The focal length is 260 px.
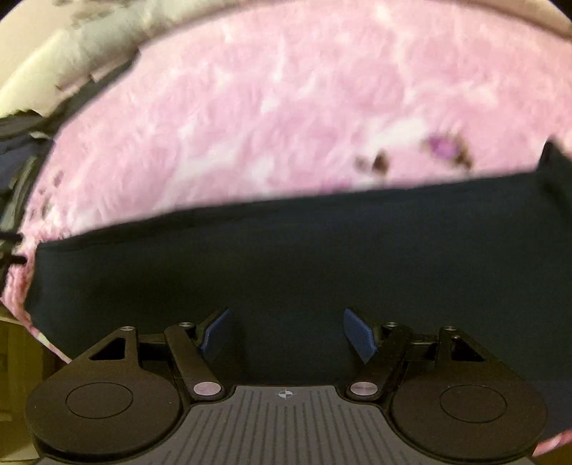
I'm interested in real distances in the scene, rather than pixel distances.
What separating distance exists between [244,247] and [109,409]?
176 mm

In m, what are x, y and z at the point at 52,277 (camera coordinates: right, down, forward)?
(-0.350, 0.048, 0.301)

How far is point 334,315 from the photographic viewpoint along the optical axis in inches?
6.78

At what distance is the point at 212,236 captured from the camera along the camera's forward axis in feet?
0.751

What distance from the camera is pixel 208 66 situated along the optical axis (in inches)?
14.96

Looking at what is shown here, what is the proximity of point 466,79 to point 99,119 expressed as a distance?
66.9cm

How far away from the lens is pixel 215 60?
15.03 inches

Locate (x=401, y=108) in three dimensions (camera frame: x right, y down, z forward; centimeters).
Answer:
(14.4, -16.2, 26.6)

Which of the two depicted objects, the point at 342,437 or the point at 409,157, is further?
the point at 409,157

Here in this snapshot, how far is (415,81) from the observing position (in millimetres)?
275

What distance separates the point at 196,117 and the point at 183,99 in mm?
64

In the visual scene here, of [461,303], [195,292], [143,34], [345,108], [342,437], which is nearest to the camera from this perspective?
[342,437]

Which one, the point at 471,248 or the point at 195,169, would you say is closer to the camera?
the point at 471,248

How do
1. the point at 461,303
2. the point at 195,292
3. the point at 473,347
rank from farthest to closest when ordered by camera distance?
the point at 195,292 > the point at 461,303 > the point at 473,347

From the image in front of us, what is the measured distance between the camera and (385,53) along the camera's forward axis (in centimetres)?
30.2

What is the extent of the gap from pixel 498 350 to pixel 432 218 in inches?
4.30

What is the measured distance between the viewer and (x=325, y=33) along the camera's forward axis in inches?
13.64

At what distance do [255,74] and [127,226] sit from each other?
28.2cm

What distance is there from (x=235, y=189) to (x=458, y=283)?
22.7 centimetres

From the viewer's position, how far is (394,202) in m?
0.188

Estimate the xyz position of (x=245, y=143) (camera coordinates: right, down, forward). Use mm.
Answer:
(-40, -119, 298)

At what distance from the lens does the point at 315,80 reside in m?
0.310

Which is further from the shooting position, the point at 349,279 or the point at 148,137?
the point at 148,137
